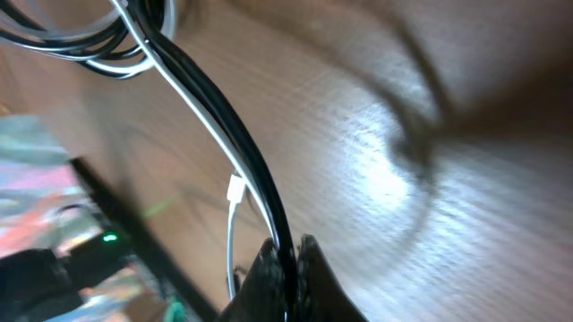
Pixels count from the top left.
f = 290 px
Point (277, 40) and point (377, 60): which of them is farther from the lens? -> My answer is point (277, 40).
Figure out whether point (391, 124) or point (570, 190) is nearer the camera. -> That would be point (570, 190).
How far is point (302, 272) from where the picture was taken? -> Roughly 7.9 cm from the viewpoint.
